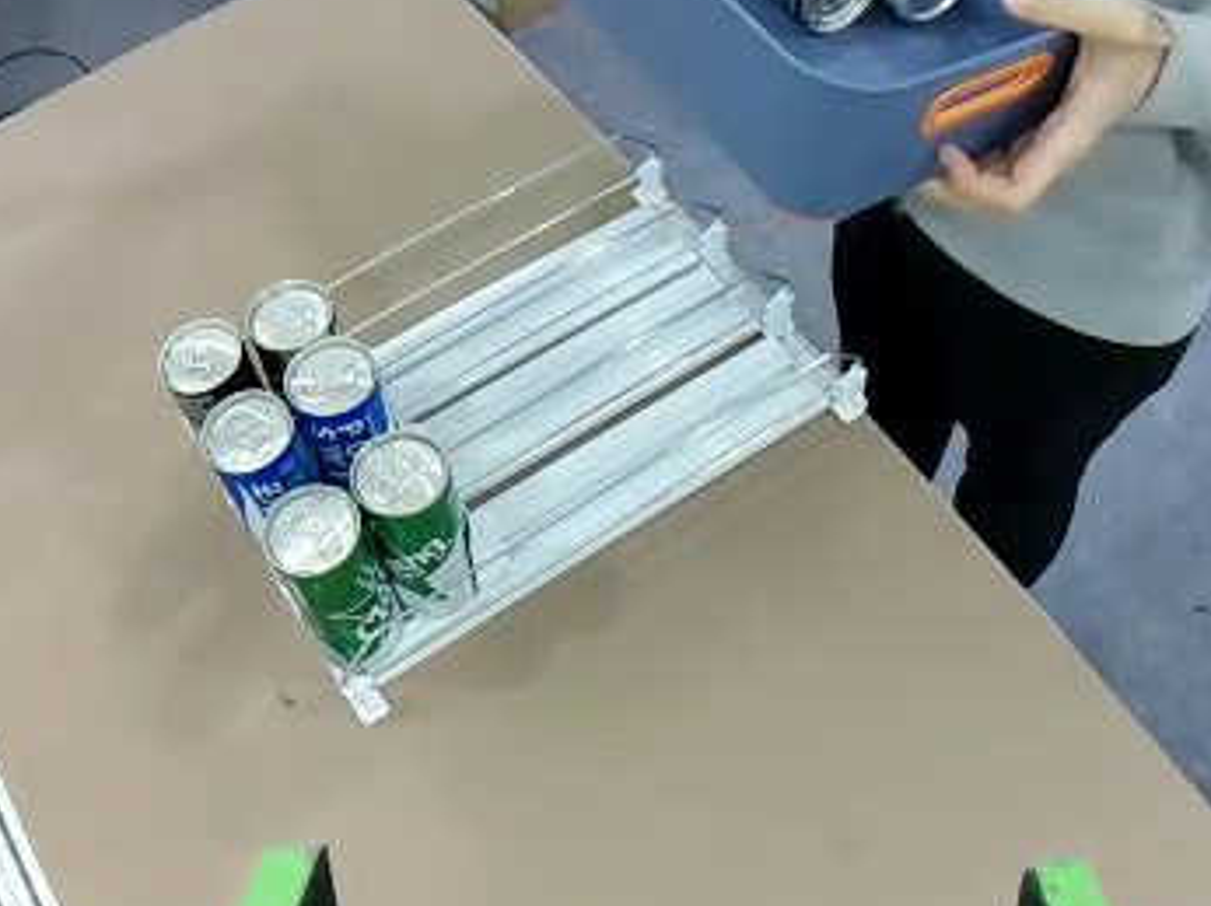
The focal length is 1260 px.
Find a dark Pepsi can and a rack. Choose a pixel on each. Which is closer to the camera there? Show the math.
Dark Pepsi can: at (253, 449), depth ~ 64.6 cm
Rack: at (628, 365), depth ~ 83.0 cm
Comparison: 64.6 < 83.0
Closer to the camera: dark Pepsi can
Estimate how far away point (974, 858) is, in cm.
68.5
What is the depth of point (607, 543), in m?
0.776
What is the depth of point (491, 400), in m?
0.817
